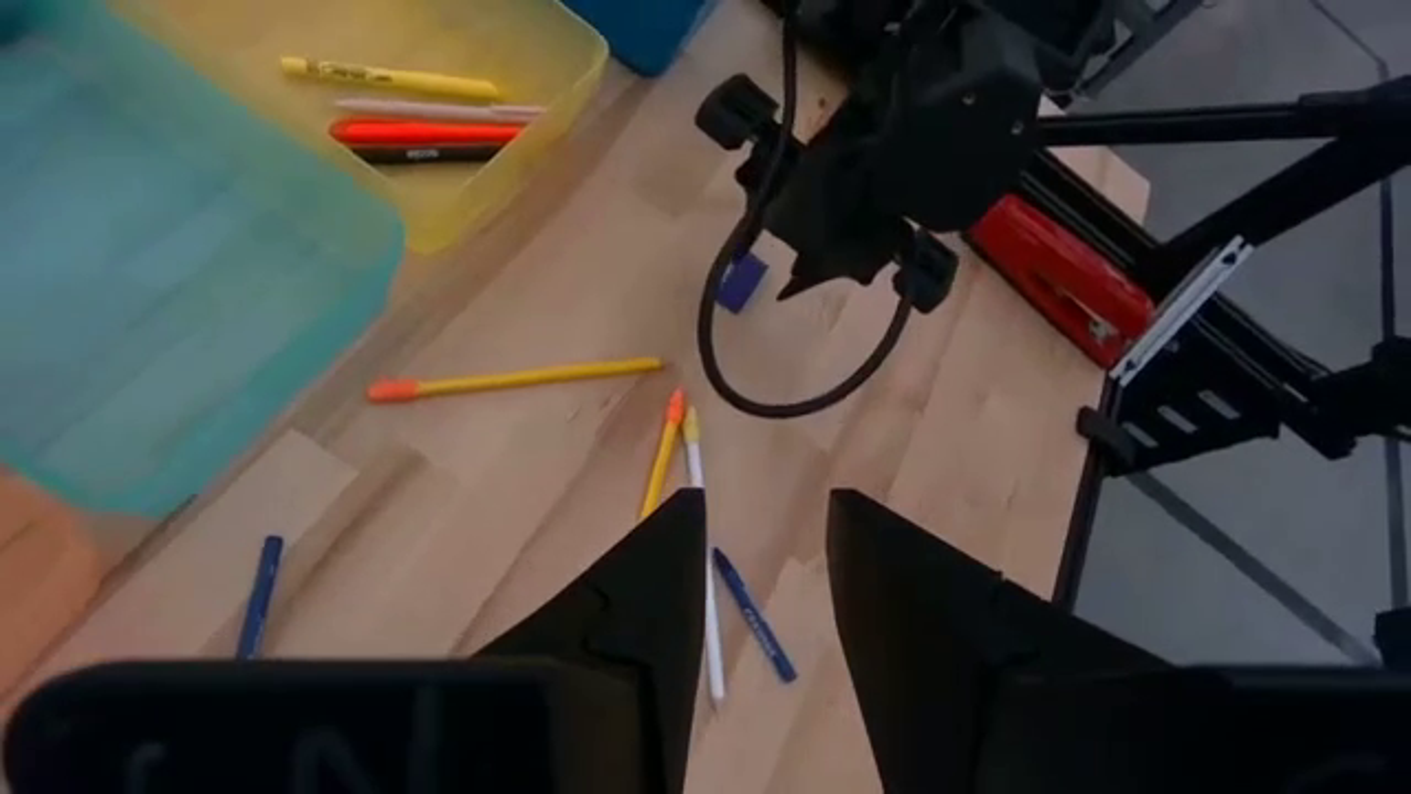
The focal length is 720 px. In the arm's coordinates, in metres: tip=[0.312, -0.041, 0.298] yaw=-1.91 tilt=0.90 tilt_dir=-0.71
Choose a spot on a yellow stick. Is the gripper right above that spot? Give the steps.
Yellow stick: pixel (389, 389)
Going straight down, the gripper lands at: (481, 696)
Offset right in the picture ≈ -0.073 m
Offset up in the picture ≈ 0.152 m
Picture right, in the arm's axes = (cos(yaw), sin(yaw)) = (cos(-1.91), sin(-1.91)) = (-0.333, -0.943)
Picture up, in the arm's axes = (-sin(yaw), cos(yaw)) = (0.943, -0.333)
Move = offset right · picture right + offset up · picture up = -0.073 · (-0.333, -0.943) + 0.152 · (0.943, -0.333) = (0.168, 0.018) m
New position = tip + move = (0.312, -0.041) + (0.168, 0.018) = (0.480, -0.023) m
Distance to move = √(0.168² + 0.018²) = 0.169 m
Lined up (within 0.02 m)? 0.169 ≥ 0.02, so no
